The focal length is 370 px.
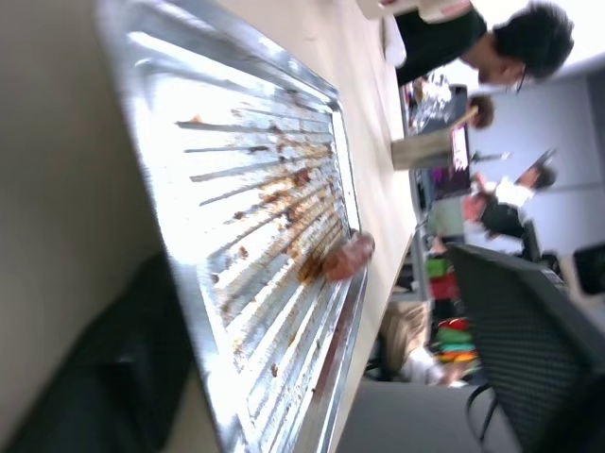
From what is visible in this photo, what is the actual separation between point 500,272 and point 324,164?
0.17 metres

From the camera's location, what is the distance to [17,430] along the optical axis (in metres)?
0.06

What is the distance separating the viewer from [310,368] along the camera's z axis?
167 mm

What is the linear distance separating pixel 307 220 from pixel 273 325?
71mm

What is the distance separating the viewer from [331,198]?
250mm

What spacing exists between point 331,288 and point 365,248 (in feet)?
0.11

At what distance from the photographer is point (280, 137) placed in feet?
0.56

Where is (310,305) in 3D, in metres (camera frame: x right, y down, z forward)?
(0.004, 0.038, 0.181)

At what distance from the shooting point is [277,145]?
169 mm

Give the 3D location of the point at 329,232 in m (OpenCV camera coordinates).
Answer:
(0.017, 0.003, 0.234)

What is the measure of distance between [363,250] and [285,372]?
97mm

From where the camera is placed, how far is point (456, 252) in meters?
0.10

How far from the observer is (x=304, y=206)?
0.20 metres

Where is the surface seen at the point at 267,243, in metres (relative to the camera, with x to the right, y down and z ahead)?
(-0.014, 0.006, 0.146)

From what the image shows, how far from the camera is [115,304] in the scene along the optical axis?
0.230ft

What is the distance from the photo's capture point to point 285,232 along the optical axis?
166 mm
